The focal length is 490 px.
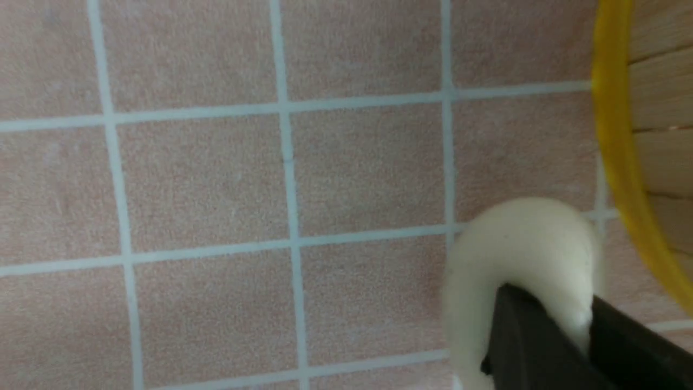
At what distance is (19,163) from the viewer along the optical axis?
0.460ft

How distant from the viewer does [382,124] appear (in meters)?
0.150

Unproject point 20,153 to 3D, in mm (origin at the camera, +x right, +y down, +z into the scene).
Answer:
(-94, -14, 140)

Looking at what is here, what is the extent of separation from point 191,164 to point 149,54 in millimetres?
33

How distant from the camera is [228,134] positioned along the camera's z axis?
0.477 feet

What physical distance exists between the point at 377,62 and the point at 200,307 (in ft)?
0.303

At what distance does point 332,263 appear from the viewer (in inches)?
6.06

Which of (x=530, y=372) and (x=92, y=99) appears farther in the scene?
(x=92, y=99)

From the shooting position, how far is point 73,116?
140 millimetres

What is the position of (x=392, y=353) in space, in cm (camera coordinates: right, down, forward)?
(1.4, 5.0, 16.0)

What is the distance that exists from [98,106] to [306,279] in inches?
3.10

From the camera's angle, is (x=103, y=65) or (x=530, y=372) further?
(x=103, y=65)

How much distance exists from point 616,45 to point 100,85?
5.94 inches

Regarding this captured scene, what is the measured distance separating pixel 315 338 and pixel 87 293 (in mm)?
70

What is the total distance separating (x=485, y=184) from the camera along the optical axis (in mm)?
156

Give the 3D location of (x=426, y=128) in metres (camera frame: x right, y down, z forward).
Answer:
(0.024, -0.022, 0.151)

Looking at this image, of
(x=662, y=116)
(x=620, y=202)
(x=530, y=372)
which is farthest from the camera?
(x=620, y=202)

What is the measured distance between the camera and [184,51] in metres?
0.141

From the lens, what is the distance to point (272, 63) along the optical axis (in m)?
0.144

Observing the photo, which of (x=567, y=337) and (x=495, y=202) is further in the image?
(x=495, y=202)

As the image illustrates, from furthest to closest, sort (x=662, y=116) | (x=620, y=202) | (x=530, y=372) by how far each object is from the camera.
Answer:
(x=620, y=202)
(x=662, y=116)
(x=530, y=372)

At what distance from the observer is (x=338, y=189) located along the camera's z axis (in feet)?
0.495

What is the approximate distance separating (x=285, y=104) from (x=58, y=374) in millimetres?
107
